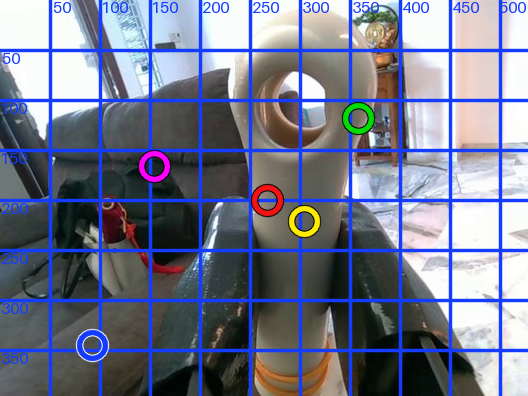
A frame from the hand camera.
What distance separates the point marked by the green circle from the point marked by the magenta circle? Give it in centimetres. ~89.1 cm
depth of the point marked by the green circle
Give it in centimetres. ~6.3 cm
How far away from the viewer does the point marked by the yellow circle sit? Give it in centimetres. ~6.9 cm
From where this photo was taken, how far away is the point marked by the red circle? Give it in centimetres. ~7.0 cm
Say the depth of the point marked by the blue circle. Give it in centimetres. ~55.3 cm
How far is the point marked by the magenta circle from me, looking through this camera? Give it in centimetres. ~89.2 cm
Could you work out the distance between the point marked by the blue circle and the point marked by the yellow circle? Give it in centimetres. ~61.9 cm
